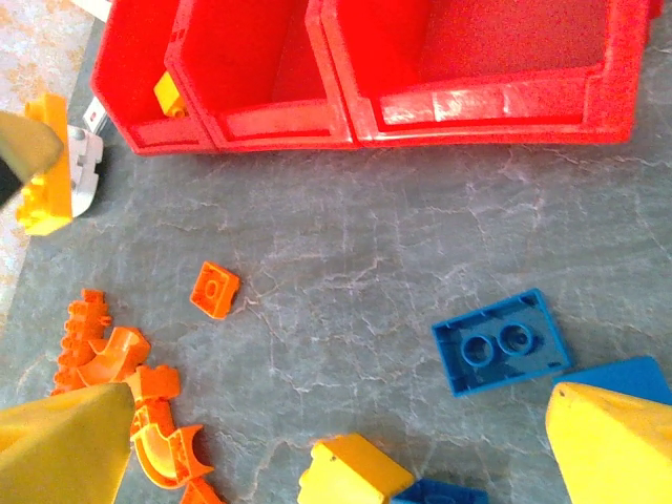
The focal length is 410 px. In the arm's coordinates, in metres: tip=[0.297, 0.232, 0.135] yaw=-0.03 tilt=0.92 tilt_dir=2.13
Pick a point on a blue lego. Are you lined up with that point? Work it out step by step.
Blue lego: at (499, 342)
Where the gripper would land, going straight down: (479, 385)
Gap right in the image ≈ 0.010 m
Gap up in the image ≈ 0.016 m
Image right, in the arm's axes = (cos(yaw), sin(yaw)) = (cos(-0.03), sin(-0.03)) = (1.000, -0.030)
Image up, in the arm's axes = (-sin(yaw), cos(yaw)) = (0.030, 1.000)
Move = gap right * image right + gap up * image up = 0.010 * (1.000, -0.030) + 0.016 * (0.030, 1.000) = (0.010, 0.016) m
Target = tip + move = (0.297, 0.232) + (0.010, 0.016) = (0.307, 0.248) m
Length of the move = sqrt(0.010^2 + 0.016^2) = 0.019 m
Lined up (within 0.02 m)? 0.019 < 0.02, so yes
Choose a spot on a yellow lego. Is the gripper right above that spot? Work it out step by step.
Yellow lego: at (355, 471)
Where the gripper would land, going straight down: (479, 385)
Gap right in the image ≈ -0.055 m
Gap up in the image ≈ -0.039 m
Image right, in the arm's axes = (cos(yaw), sin(yaw)) = (cos(-0.03), sin(-0.03)) = (1.000, -0.030)
Image up, in the arm's axes = (-sin(yaw), cos(yaw)) = (0.030, 1.000)
Move = gap right * image right + gap up * image up = -0.055 * (1.000, -0.030) + (-0.039) * (0.030, 1.000) = (-0.056, -0.037) m
Target = tip + move = (0.297, 0.232) + (-0.056, -0.037) = (0.241, 0.195) m
Length of the move = sqrt((-0.056)^2 + (-0.037)^2) = 0.067 m
Lined up (within 0.02 m)? 0.067 >= 0.02, so no
